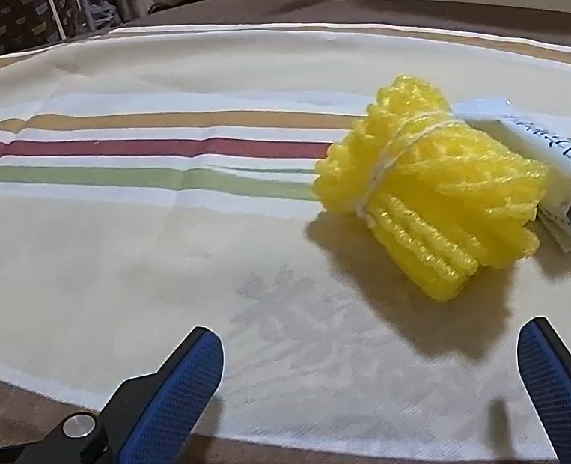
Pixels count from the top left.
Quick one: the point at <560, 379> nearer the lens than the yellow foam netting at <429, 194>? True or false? True.
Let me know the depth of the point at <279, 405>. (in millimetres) About 127 millimetres.
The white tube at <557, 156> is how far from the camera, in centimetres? About 13.3 centimetres.
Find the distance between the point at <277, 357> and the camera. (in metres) About 0.137 metres.
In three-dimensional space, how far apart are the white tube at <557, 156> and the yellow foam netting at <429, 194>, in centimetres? About 5.3 centimetres.
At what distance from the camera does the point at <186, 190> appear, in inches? About 7.4 inches.
